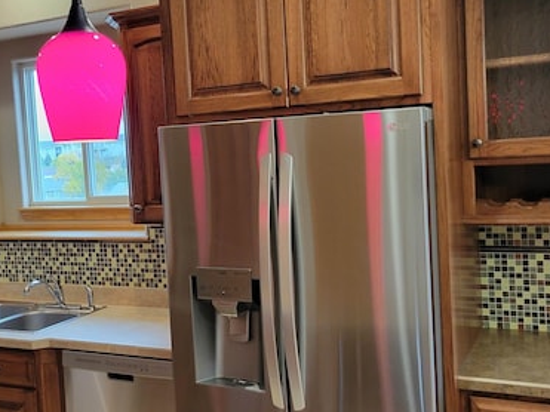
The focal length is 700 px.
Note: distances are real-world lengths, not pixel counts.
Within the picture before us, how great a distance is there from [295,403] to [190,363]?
39 cm

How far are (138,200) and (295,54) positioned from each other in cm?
110

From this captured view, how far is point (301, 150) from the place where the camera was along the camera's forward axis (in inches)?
81.4

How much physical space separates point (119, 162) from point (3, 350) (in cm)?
123

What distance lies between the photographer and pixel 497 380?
82.9 inches

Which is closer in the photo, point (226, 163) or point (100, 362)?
point (226, 163)

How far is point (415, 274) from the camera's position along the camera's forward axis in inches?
79.1

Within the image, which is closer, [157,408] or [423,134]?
[423,134]

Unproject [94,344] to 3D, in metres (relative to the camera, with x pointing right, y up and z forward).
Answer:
(-0.71, -0.55, 2.72)

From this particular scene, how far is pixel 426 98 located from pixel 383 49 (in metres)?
0.19

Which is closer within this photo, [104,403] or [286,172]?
[286,172]

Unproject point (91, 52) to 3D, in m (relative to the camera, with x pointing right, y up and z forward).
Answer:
(-0.31, 0.26, 1.14)

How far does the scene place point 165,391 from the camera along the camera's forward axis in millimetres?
2629

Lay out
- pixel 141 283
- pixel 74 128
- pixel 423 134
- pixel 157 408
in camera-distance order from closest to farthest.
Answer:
pixel 74 128 → pixel 423 134 → pixel 157 408 → pixel 141 283

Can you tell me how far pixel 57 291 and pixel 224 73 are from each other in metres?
1.75

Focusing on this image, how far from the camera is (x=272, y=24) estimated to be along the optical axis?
2.18m

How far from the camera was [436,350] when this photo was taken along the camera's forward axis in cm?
205

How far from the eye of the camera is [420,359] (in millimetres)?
2032

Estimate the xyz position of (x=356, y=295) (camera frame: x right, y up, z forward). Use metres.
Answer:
(0.23, -0.26, 2.06)

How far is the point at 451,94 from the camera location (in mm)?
2209

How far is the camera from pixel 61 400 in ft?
9.31

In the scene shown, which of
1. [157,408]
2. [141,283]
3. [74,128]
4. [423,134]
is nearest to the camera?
[74,128]

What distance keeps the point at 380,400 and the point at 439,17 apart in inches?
43.5
